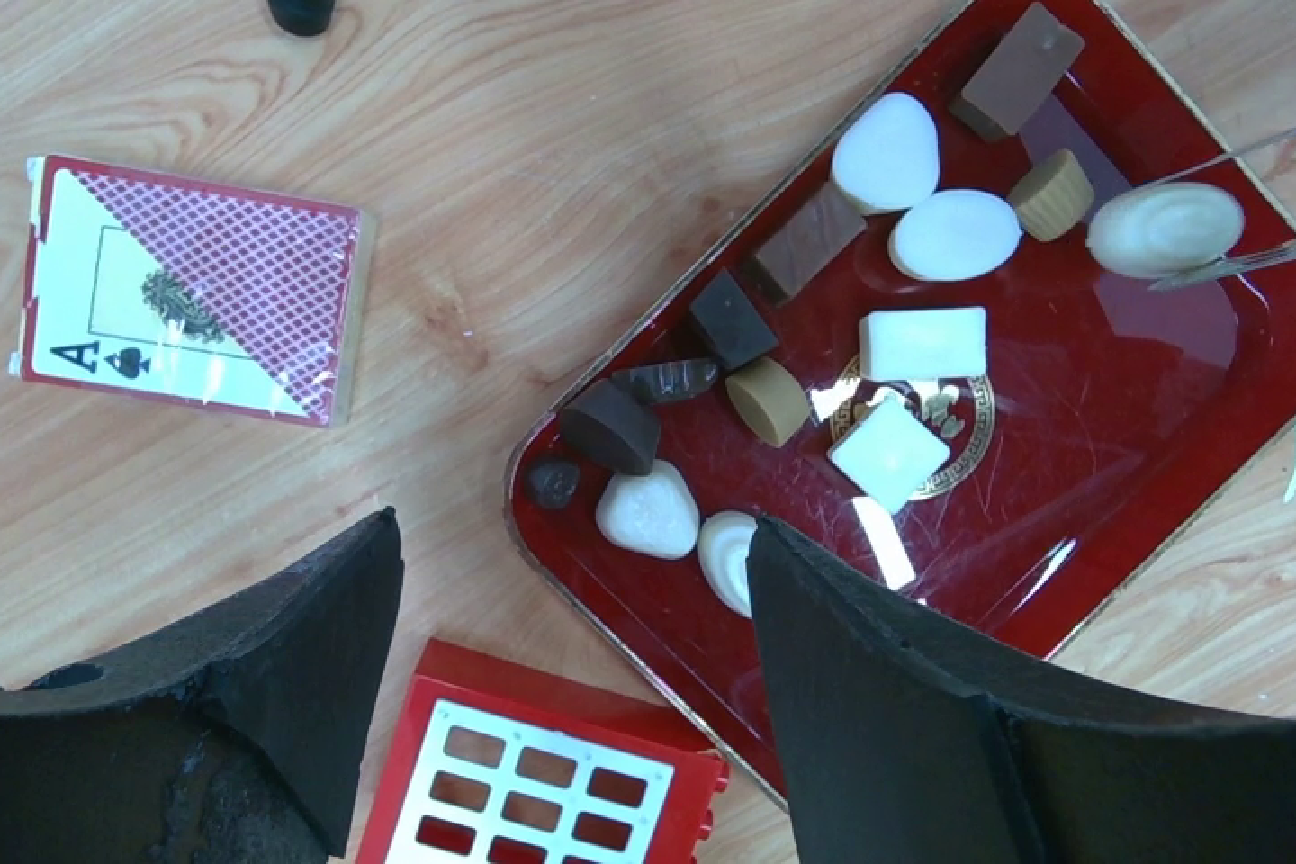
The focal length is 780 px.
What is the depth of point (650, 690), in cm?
25.8
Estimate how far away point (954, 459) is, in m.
0.26
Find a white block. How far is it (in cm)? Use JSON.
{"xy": [888, 454], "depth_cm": 23.6}
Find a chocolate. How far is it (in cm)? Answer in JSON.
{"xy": [1008, 89], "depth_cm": 23.1}
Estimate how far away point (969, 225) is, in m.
0.23
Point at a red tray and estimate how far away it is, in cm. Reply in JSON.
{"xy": [1147, 386], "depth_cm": 25.6}
